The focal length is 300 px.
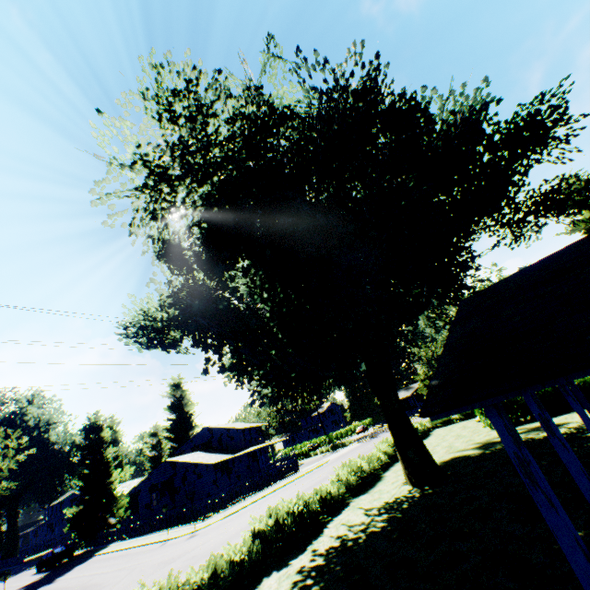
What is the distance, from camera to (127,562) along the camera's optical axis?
20672mm

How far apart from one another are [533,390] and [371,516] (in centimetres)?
1256

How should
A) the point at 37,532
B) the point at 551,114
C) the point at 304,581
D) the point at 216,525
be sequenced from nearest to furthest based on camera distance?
the point at 304,581
the point at 551,114
the point at 216,525
the point at 37,532

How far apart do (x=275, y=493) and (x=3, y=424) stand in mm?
59473

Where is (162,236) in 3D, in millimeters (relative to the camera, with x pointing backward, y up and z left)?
(-13570, 2693, 6085)

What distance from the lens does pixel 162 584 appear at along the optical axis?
9.15 metres

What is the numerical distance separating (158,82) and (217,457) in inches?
1625

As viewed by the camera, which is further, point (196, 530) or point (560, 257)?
point (196, 530)

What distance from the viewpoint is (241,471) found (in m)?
43.7

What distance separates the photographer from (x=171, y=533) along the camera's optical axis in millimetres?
25625

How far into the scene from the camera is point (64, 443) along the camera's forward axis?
2303 inches

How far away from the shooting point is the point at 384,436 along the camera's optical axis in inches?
1741

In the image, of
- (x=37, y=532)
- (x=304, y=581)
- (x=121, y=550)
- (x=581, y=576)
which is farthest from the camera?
(x=37, y=532)

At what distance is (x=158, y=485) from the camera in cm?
3781

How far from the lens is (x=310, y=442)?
2918 inches

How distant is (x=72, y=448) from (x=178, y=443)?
1993 centimetres

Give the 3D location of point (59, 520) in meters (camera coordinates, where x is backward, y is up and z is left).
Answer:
(-67.88, -51.86, 54.19)

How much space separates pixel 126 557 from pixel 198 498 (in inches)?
543

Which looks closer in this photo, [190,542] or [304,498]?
[304,498]

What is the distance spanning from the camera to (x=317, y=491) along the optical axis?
51.8ft

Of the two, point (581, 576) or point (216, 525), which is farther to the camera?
point (216, 525)

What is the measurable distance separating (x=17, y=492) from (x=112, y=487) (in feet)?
107

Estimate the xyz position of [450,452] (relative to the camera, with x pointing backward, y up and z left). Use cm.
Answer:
(-1920, -1023, -1011)
